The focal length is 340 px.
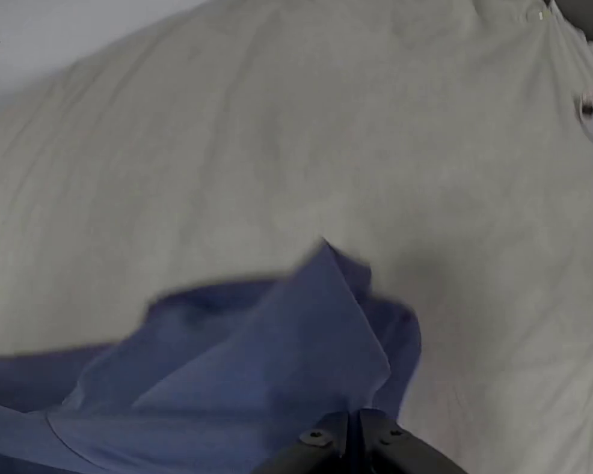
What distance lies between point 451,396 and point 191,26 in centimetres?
82.8

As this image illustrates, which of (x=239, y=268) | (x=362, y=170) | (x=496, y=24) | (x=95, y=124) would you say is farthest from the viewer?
(x=95, y=124)

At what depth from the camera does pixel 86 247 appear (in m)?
0.324

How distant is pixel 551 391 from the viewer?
0.499ft

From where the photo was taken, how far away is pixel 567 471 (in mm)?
122

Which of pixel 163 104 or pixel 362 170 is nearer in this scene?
pixel 362 170

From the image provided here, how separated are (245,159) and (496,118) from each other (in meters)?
0.248

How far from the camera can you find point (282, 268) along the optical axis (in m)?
0.250

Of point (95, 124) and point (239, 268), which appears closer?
point (239, 268)

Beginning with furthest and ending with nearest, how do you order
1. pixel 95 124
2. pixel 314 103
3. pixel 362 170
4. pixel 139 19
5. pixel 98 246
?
pixel 139 19
pixel 95 124
pixel 314 103
pixel 98 246
pixel 362 170

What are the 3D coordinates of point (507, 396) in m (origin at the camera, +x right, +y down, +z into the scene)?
(0.123, 0.095, 0.160)

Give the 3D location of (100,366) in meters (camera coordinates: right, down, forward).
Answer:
(-0.158, 0.096, 0.232)

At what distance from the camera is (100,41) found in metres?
0.944

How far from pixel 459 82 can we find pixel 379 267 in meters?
0.241

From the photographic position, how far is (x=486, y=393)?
6.53 inches

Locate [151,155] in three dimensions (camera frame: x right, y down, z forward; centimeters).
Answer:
(-17.1, -9.6, 37.8)

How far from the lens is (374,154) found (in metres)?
0.290

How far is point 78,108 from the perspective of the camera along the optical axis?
0.559m

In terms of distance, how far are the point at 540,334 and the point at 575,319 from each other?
31mm

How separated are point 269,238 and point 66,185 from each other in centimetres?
33.4

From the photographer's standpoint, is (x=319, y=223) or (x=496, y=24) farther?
(x=496, y=24)

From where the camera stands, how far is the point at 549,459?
13.1 cm

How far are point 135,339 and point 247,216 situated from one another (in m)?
0.134
